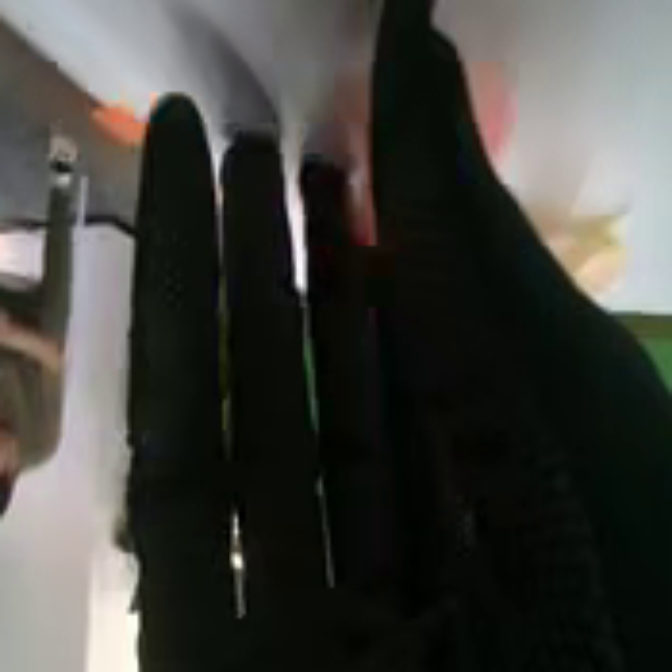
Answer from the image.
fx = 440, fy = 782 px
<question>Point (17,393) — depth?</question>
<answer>The distance from the camera to point (17,393) is 1.85 meters.</answer>
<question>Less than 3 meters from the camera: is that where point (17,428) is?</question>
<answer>Yes</answer>
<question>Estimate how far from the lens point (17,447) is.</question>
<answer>The camera sees point (17,447) at a depth of 1.88 meters.</answer>
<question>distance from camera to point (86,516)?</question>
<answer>Seen from the camera, point (86,516) lies at a depth of 2.60 meters.</answer>
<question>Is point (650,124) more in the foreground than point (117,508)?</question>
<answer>Yes</answer>
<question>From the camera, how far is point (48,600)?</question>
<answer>From the look of it, point (48,600) is 2.60 meters from the camera.</answer>
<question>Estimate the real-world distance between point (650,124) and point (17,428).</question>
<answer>Measured point to point, point (650,124) and point (17,428) are 2.30 meters apart.</answer>
